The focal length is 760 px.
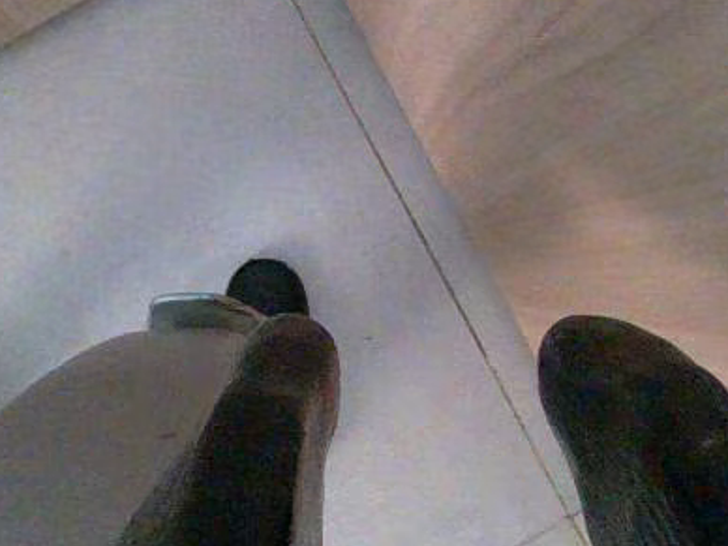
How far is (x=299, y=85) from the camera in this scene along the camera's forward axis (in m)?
0.588

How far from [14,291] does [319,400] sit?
58.0cm

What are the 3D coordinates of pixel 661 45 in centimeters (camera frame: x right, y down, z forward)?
(7.4, -5.7, 18.8)

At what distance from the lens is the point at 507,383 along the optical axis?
0.609 m

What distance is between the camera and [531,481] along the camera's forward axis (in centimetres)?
61.6

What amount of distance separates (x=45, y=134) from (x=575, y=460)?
22.77 inches

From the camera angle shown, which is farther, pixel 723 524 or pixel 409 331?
pixel 409 331

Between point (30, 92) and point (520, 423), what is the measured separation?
0.468 meters

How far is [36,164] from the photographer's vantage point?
583 mm

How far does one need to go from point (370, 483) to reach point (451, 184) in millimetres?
252

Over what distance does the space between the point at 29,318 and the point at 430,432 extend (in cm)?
33.6

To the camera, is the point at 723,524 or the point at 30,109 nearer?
the point at 723,524

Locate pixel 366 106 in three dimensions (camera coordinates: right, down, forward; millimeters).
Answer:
(2, -131, 590)

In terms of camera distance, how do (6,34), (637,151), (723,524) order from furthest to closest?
(6,34)
(637,151)
(723,524)

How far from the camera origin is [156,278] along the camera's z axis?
0.595m

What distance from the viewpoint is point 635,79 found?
0.687 feet

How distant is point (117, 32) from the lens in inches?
22.78

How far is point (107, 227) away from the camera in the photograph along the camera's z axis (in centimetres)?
59.2

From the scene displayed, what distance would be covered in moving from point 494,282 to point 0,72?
41.8 cm

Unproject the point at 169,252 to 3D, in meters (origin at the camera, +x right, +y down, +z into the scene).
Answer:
(-0.155, -0.016, 0.594)

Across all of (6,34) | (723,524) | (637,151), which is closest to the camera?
(723,524)

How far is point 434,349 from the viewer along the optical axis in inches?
23.94
